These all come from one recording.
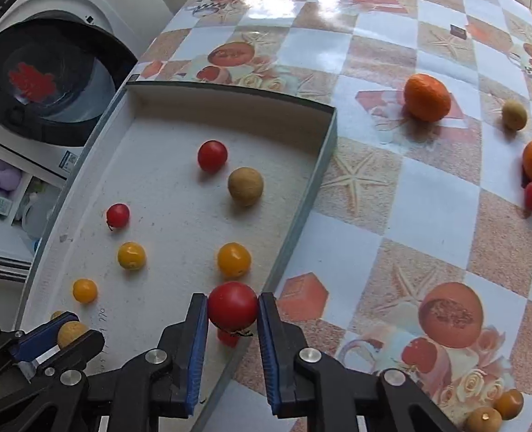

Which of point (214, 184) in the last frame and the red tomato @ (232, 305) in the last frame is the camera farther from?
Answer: point (214, 184) in the last frame
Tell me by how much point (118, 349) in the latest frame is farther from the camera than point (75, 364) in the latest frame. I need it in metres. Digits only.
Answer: 0.062
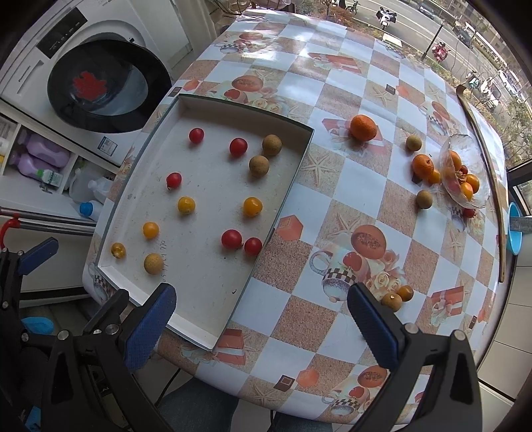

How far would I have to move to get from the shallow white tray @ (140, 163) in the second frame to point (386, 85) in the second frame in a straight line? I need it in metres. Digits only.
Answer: 0.436
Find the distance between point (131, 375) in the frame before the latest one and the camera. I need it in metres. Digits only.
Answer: 0.063
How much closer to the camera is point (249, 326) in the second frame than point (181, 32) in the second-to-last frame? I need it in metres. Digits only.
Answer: 0.068
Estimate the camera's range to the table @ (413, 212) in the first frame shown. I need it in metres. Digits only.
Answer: 0.174
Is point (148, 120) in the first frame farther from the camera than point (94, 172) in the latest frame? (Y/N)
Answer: N
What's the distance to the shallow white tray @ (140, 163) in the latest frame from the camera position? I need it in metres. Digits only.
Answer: 0.243
